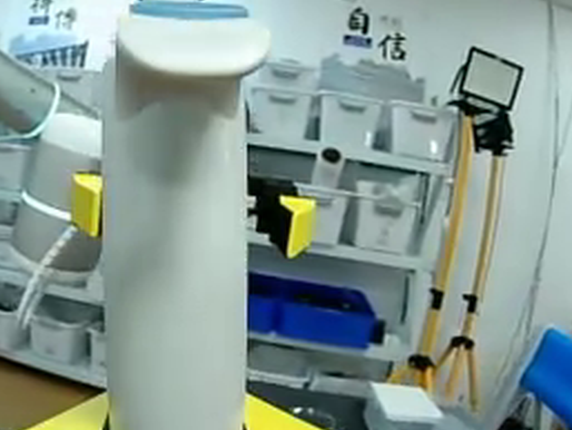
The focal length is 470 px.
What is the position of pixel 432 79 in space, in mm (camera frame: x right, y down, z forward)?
(861, -755, 2512)

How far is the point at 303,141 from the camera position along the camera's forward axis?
198.9 cm

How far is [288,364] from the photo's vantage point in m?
2.243

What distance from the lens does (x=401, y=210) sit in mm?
1969

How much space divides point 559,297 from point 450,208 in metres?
1.273

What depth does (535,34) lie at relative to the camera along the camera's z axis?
2503mm

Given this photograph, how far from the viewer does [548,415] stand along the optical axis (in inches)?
18.32

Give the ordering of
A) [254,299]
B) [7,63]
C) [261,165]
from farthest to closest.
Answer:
[261,165], [254,299], [7,63]

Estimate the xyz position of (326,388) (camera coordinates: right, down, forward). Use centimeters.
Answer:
(22.2, 83.6, 218.7)

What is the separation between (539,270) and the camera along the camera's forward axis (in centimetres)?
246.6

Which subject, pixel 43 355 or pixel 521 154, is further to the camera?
pixel 521 154

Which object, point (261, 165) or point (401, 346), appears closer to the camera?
point (401, 346)

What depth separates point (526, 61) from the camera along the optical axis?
2503mm

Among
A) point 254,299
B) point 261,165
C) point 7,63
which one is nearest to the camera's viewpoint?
point 7,63

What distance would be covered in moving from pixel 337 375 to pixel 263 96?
4.610 feet

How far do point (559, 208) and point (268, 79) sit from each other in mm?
1881

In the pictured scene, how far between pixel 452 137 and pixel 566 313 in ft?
4.815

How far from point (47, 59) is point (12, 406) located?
2.064 m

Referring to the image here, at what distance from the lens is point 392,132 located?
201.6 cm

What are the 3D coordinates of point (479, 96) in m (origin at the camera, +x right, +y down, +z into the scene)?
(0.816, -0.474, 1.783)

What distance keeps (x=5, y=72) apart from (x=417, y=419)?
0.815 m

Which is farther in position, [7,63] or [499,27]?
[499,27]

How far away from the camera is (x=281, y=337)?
6.462ft
